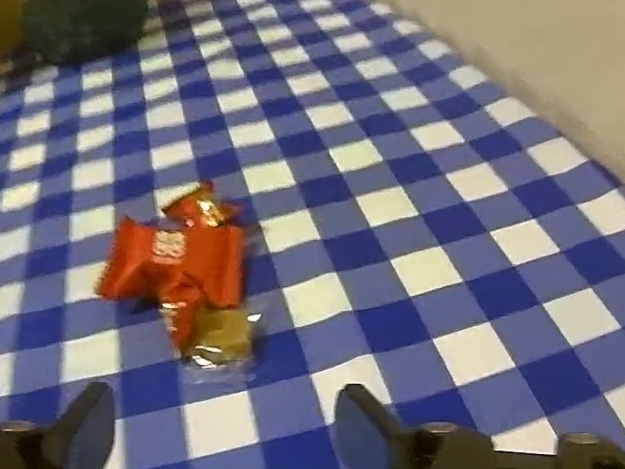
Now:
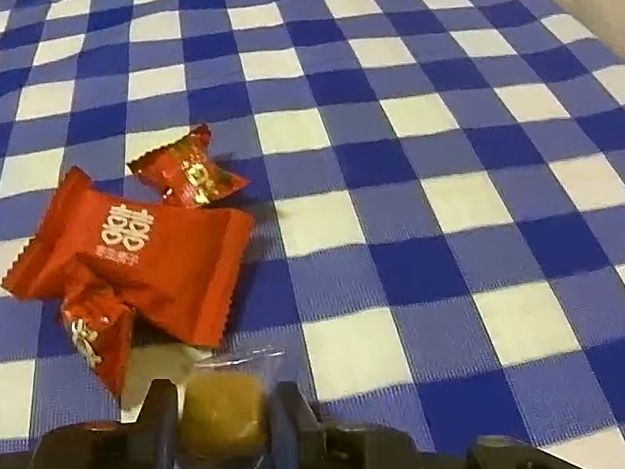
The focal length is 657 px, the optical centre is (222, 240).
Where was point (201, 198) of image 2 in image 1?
[212, 222]
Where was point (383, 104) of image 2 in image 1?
[331, 152]
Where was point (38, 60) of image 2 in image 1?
[81, 147]
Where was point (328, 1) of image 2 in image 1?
[290, 82]
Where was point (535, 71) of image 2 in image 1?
[443, 114]
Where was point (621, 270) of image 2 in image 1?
[494, 234]
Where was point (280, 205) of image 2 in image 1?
[263, 223]
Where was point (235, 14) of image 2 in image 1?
[222, 100]
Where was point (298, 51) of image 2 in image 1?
[269, 121]
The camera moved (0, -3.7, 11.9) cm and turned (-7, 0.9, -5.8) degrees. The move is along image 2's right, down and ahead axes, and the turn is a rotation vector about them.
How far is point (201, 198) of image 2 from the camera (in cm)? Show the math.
Match in image 1: (212, 222)
Lens distortion: small
Corrected for the turn = (212, 222) rotated by (7, -0.9, 5.8) degrees = (207, 140)
Disparity in y = 140 - 198 = -58 px
Pixels from centre = 140 - 240 = -100 px
Depth = (focal length * move down - pixels from centre * move ahead) / disparity = (657 * (-3.7) - (-100) * 11.9) / (-58) = (-2430.9 - (-1190)) / (-58) = -1240.9 / (-58) = 21.4 cm
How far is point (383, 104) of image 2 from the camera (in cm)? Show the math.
Match in image 1: (331, 152)
Lens distortion: too large to triangulate
Estimated depth ≈ 27.1 cm
